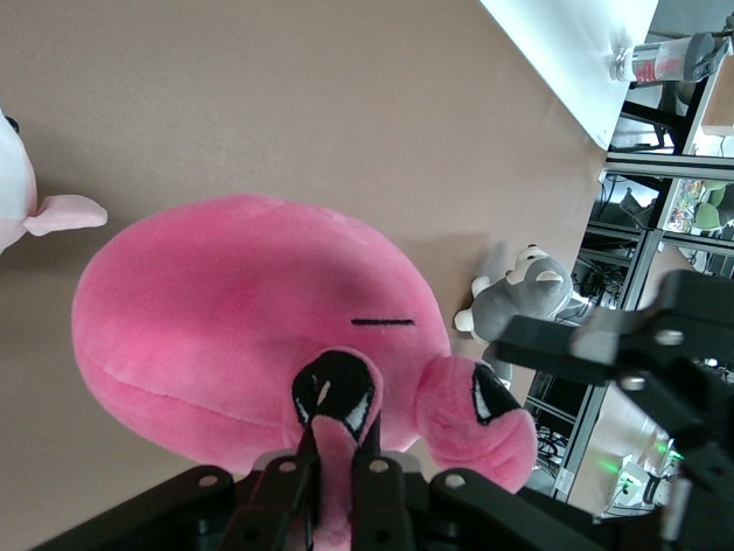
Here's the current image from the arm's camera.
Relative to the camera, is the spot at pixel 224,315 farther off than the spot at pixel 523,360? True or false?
false
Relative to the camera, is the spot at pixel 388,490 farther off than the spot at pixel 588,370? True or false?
false
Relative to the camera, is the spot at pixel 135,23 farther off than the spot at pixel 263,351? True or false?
true
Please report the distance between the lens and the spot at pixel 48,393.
40.7 cm
